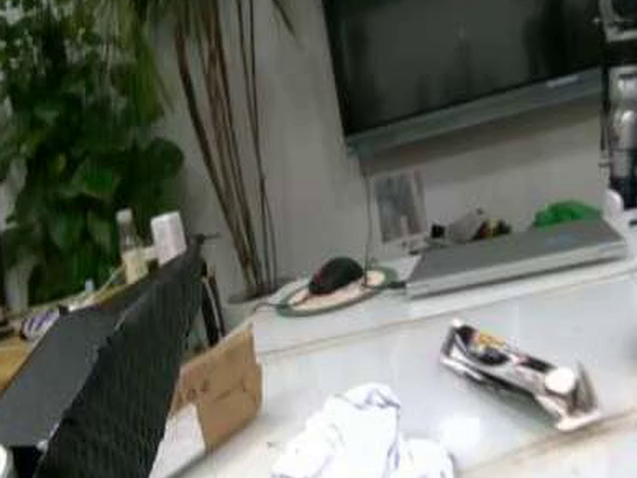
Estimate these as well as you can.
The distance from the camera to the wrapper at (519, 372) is 41 cm.
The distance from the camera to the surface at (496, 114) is 231 cm.
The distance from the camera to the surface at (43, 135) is 250 cm.
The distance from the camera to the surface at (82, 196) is 254 cm.
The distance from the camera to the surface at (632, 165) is 99 cm.
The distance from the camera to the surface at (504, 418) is 41 cm.
